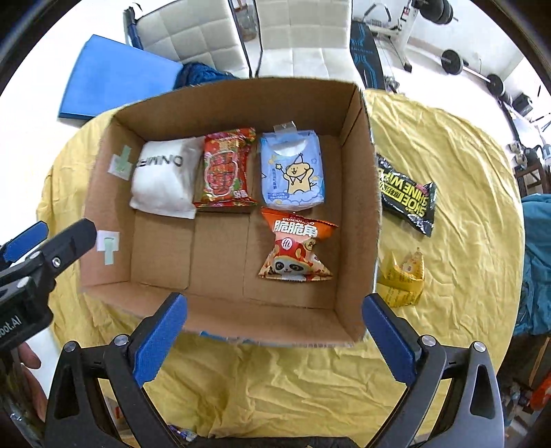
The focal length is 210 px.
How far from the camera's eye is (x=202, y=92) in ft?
0.62

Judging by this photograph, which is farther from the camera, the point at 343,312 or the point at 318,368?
the point at 318,368

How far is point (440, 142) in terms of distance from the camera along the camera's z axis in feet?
0.82

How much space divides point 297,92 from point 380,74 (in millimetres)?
1231

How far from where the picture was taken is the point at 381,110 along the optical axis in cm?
26.4

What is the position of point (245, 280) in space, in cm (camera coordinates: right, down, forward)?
(-3.3, 5.7, 25.6)

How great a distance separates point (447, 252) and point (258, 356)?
0.31 m

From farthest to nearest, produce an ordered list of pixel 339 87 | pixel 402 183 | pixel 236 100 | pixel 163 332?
pixel 402 183 → pixel 236 100 → pixel 339 87 → pixel 163 332

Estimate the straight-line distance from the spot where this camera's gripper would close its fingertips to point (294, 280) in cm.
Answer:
11.0

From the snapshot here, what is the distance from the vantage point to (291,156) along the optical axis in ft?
0.75

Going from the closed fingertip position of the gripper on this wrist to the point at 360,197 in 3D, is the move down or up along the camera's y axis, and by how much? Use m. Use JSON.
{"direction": "up", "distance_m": 0.071}

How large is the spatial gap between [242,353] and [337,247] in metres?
0.18

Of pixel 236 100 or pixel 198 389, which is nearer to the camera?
pixel 236 100

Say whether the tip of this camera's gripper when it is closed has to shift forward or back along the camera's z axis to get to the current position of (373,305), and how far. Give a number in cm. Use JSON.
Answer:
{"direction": "back", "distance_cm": 3.6}

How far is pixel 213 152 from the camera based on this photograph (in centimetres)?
24.9

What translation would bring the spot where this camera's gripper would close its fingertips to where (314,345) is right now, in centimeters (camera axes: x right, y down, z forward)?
(3.1, 4.8, 1.5)

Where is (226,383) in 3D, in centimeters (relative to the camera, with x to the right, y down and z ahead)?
(-6.6, 21.5, 24.6)

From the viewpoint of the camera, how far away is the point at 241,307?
0.767 feet

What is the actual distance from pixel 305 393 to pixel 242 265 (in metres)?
0.20

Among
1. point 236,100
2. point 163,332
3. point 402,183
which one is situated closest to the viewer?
point 163,332

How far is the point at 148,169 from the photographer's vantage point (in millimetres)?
230

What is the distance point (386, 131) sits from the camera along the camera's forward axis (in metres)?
0.26

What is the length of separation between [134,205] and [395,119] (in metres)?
0.42

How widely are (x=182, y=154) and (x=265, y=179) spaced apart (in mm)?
111

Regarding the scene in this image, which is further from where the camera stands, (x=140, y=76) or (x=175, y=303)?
(x=140, y=76)

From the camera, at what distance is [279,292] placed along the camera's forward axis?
0.25 m

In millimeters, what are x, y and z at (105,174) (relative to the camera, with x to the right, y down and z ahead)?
(-229, -82, 215)
